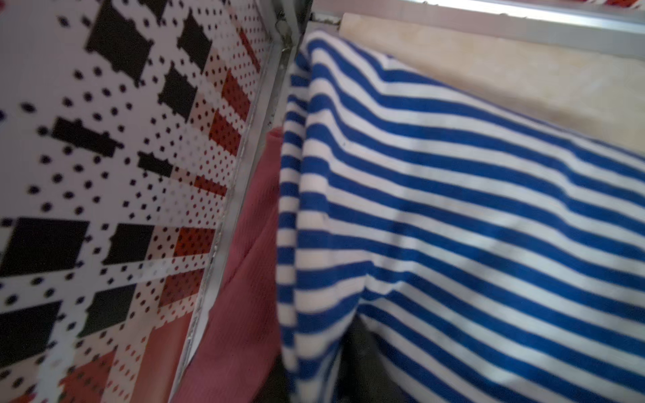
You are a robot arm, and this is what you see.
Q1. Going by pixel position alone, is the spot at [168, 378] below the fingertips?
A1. Yes.

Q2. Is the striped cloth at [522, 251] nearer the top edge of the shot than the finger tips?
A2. Yes.

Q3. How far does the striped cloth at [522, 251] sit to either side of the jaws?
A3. 72 millimeters right, more or less.

